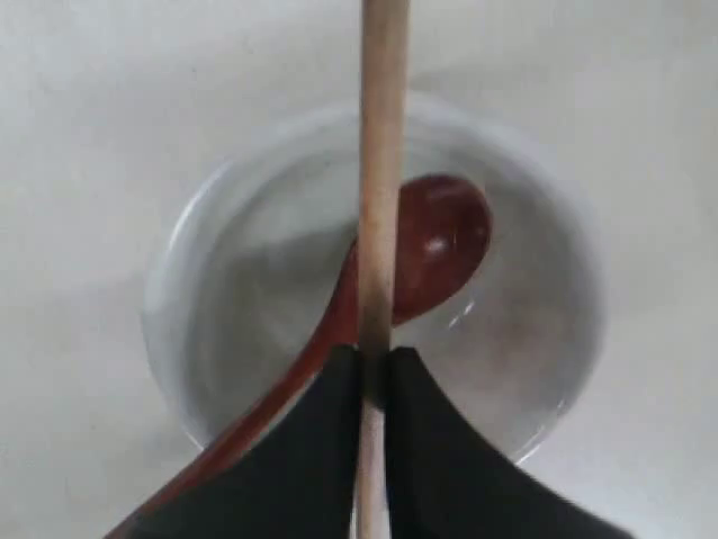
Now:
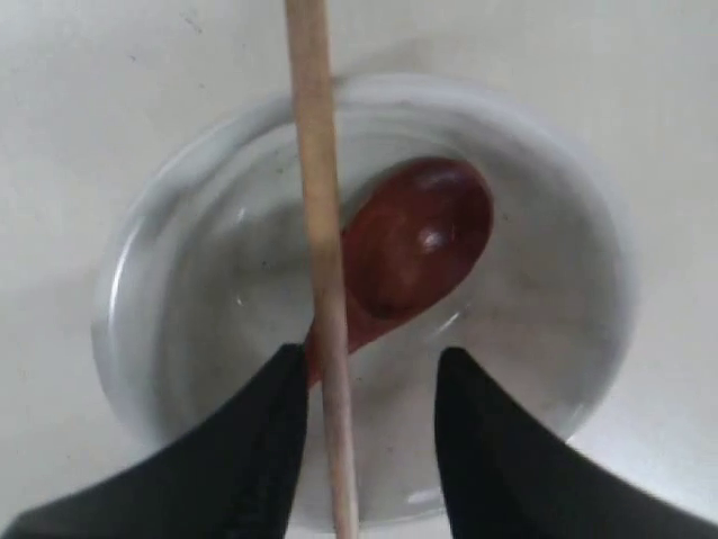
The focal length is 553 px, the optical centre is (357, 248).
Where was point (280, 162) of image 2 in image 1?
[308, 173]
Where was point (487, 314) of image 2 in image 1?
[483, 321]
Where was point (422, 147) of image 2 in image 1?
[432, 168]
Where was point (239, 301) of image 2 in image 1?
[262, 294]
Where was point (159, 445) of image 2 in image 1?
[188, 410]
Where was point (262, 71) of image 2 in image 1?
[298, 95]
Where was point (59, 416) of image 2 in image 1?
[91, 392]
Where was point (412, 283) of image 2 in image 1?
[417, 285]
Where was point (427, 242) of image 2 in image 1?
[431, 250]
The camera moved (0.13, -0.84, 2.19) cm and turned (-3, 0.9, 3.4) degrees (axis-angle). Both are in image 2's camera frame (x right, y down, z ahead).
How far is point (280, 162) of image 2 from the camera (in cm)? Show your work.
In image 1: (308, 173)
Lens distortion: small
Corrected for the turn = (308, 173) rotated by (3, -0.9, -3.4) degrees = (294, 146)
Parallax in y = 146 - 162 = -16 px
Pixels from centre = 146 - 248 = -102 px
Depth = (focal length * move down - pixels from centre * move ahead) / parallax = (553 * (-0.84) - (-102) * 2.19) / (-16) = (-464.52 - (-223.38)) / (-16) = -241.14 / (-16) = 15.1 cm
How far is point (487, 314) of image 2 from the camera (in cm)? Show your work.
In image 1: (483, 321)
Lens distortion: small
Corrected for the turn = (483, 321) rotated by (3, -0.9, -3.4) degrees = (476, 284)
Parallax in y = 284 - 314 = -30 px
Pixels from centre = 284 - 248 = 36 px
Depth = (focal length * move down - pixels from centre * move ahead) / parallax = (553 * (-0.84) - 36 * 2.19) / (-30) = (-464.52 - 78.84) / (-30) = -543.36 / (-30) = 18.1 cm
